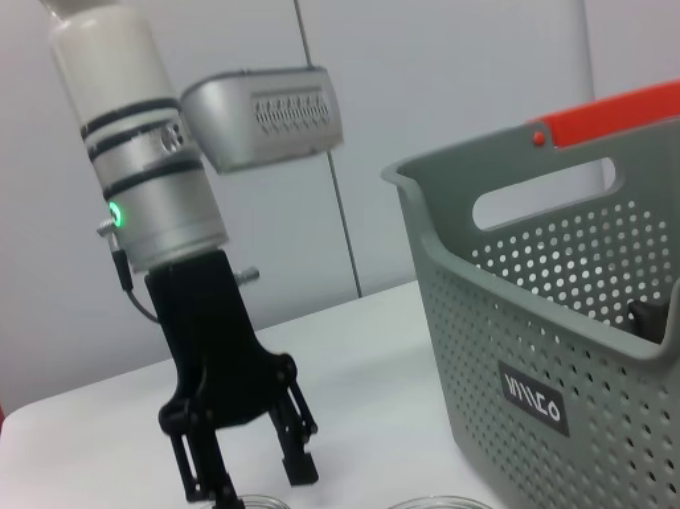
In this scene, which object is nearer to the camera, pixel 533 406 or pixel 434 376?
pixel 533 406

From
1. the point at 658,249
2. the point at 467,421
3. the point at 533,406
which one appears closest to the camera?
the point at 533,406

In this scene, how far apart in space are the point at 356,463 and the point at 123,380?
338 mm

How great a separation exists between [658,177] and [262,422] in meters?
0.356

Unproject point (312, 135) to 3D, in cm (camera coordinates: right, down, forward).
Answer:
(-1.6, -7.1, 47.7)

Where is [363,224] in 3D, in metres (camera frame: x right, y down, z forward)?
(0.026, -0.034, 0.883)

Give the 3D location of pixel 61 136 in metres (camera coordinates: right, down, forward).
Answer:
(-0.274, -0.116, 0.792)

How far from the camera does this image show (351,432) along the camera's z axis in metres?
0.607

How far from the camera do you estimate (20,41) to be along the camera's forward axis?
759 millimetres

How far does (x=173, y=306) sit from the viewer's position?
0.438 metres

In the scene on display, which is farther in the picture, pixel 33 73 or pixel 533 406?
pixel 33 73

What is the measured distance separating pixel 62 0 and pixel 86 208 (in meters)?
0.377

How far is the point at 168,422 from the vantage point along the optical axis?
44.6 cm

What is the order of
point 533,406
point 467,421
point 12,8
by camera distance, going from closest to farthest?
point 533,406 < point 467,421 < point 12,8

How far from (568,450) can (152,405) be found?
469 mm

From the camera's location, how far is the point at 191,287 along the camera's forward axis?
1.443 feet

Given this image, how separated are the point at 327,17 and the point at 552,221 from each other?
1.192ft

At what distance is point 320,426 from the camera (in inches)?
24.74

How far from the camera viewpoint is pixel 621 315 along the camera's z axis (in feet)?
1.964

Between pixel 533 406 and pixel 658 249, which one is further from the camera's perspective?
pixel 658 249

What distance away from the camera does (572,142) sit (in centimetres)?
56.3

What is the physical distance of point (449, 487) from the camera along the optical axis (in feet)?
1.688

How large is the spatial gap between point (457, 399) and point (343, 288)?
1.337 feet
